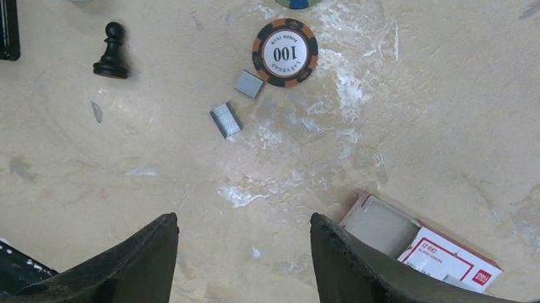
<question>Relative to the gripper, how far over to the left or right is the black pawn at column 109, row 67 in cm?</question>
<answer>left 7.9</answer>
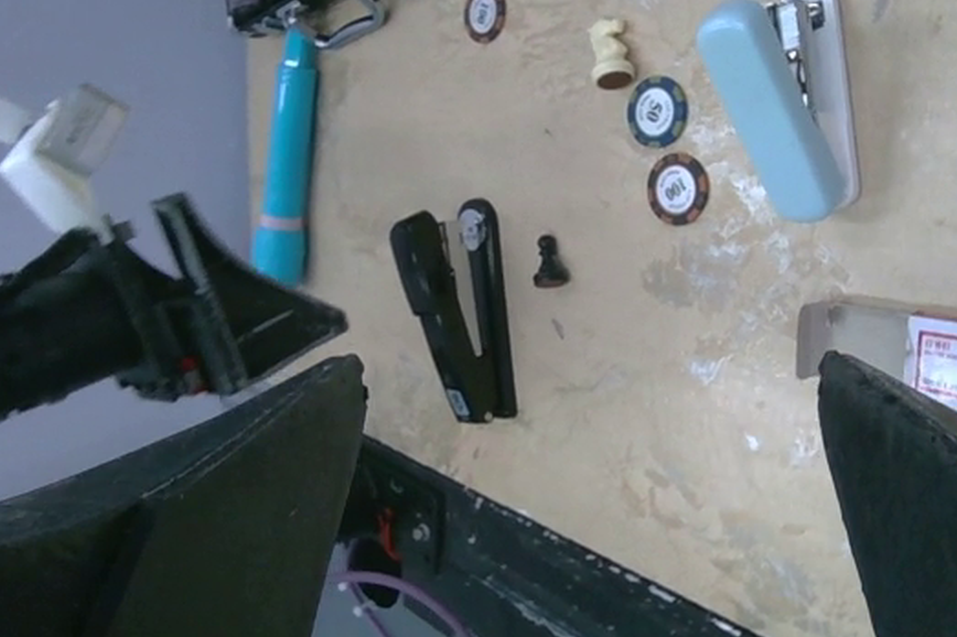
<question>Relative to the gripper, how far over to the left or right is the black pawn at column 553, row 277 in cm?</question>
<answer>left 2.2</answer>
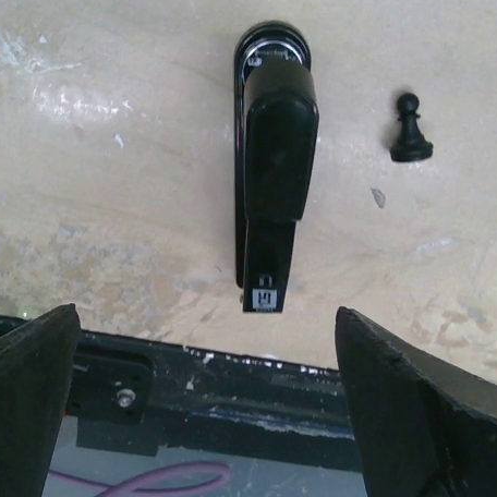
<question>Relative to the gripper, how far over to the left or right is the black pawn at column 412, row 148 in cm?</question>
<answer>right 9.8</answer>
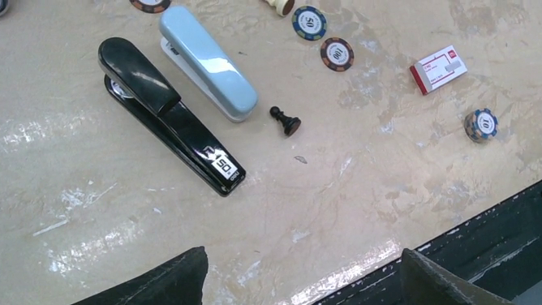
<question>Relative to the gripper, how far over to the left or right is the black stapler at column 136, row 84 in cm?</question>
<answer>left 13.2</answer>
